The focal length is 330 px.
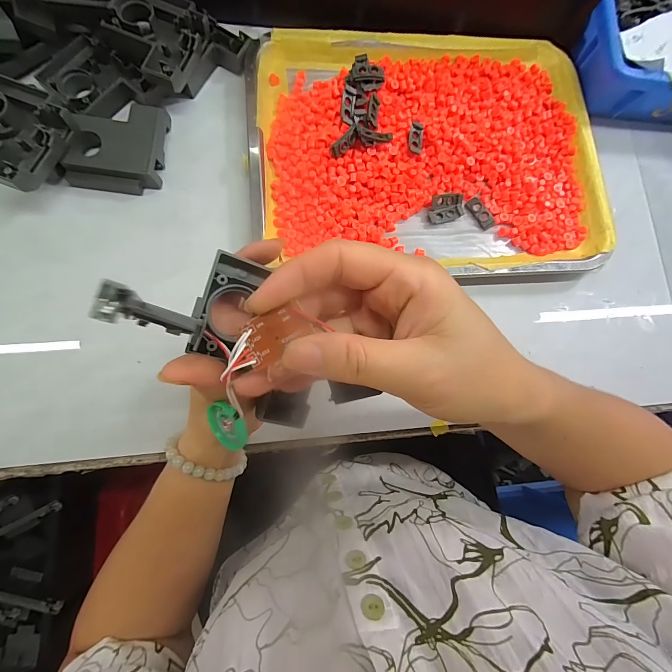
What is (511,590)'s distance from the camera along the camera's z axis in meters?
0.18

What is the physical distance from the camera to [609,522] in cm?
21.3

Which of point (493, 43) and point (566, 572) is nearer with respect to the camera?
point (566, 572)

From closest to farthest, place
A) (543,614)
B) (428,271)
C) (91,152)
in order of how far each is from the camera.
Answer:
1. (428,271)
2. (543,614)
3. (91,152)

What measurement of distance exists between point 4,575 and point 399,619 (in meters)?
0.50

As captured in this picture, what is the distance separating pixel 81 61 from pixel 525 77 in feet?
1.47

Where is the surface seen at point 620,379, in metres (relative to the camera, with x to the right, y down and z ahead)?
(0.287, 0.044, 0.334)

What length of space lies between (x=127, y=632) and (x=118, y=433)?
14.7 cm

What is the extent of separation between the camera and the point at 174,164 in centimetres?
31.4

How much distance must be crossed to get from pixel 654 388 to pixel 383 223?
323 mm

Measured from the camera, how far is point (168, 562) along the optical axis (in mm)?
232

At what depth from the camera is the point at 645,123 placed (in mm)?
381

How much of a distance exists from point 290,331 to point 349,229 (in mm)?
205

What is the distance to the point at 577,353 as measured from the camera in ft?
1.09

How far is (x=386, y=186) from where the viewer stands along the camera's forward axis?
317mm

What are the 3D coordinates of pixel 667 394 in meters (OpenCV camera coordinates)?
(0.338, 0.060, 0.337)

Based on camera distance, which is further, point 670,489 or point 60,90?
point 60,90

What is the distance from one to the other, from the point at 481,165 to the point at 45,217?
0.41 metres

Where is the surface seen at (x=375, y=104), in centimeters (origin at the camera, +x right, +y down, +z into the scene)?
(3.8, -22.3, 32.0)

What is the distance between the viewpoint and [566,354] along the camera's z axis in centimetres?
33.0

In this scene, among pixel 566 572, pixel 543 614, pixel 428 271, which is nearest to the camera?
pixel 428 271

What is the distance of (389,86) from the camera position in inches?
13.18

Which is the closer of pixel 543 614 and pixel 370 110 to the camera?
pixel 543 614
